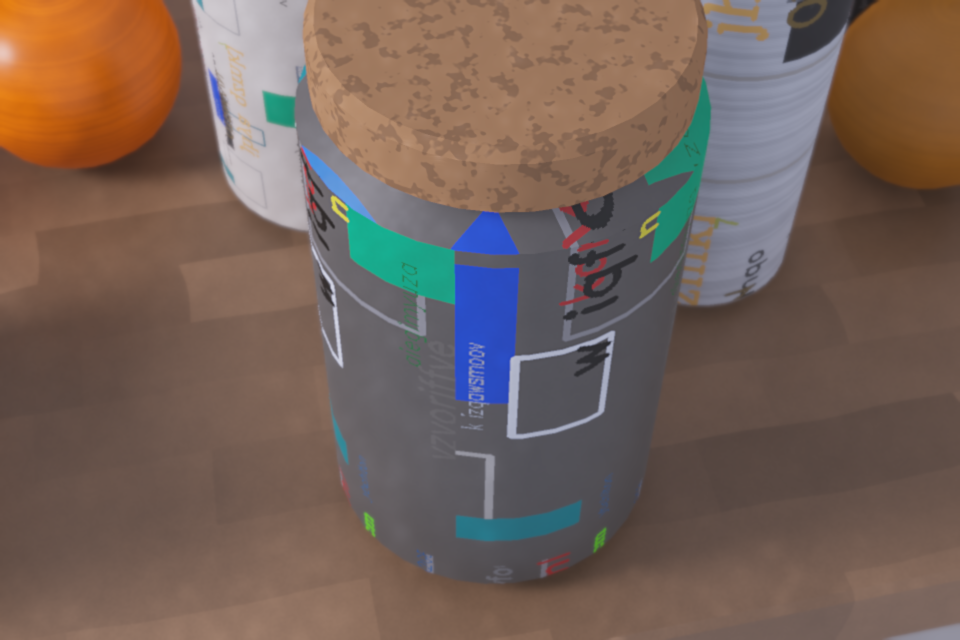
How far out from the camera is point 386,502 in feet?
1.018

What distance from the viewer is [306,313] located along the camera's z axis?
37.9 cm

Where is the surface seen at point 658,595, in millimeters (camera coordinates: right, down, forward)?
(42, 64, 327)

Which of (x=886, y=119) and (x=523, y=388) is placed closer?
(x=523, y=388)

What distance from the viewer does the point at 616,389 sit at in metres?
0.276

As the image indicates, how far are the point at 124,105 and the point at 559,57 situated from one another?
0.184m

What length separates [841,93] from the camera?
1.272 feet

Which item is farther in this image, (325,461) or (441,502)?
(325,461)

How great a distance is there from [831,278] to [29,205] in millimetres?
228

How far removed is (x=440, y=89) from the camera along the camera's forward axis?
0.228 metres

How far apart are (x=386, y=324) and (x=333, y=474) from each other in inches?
3.89

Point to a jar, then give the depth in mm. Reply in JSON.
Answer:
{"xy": [498, 262], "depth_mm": 234}

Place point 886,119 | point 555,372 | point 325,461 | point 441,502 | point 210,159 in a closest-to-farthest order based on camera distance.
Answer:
1. point 555,372
2. point 441,502
3. point 325,461
4. point 886,119
5. point 210,159

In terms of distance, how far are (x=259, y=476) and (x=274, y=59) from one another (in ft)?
0.336

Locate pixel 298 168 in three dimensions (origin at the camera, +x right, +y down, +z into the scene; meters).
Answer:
(-0.048, -0.040, 0.372)

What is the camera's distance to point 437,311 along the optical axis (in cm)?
24.7

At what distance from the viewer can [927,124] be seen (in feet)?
1.220

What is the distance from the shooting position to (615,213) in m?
0.236
